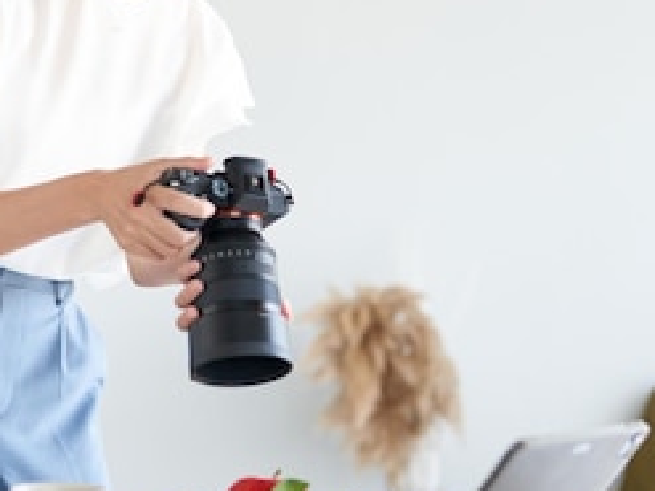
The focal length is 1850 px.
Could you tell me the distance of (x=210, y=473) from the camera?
4.40m

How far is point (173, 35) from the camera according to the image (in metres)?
1.92

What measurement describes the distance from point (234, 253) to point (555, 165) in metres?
2.83

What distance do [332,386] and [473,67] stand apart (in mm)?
791

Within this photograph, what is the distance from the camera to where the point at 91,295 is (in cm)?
447

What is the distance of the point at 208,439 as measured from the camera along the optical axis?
4386 mm

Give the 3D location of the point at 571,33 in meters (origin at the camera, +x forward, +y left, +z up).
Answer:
(4.19, -0.55, 0.48)

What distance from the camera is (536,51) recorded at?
420cm

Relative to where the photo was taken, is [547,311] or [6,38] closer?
[6,38]

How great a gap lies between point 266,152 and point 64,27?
251 cm

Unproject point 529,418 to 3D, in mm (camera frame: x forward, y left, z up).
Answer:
(4224, -449, -385)

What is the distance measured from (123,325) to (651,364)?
1234 millimetres

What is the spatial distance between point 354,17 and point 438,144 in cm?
36

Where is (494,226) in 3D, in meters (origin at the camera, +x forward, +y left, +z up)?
(4.23, -0.38, 0.04)

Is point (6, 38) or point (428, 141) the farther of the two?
point (428, 141)

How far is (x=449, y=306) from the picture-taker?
4.24 meters

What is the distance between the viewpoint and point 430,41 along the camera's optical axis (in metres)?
4.26

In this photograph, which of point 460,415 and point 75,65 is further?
point 460,415

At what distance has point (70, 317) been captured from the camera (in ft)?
6.17

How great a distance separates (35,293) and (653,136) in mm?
2562

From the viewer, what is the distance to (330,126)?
14.1ft
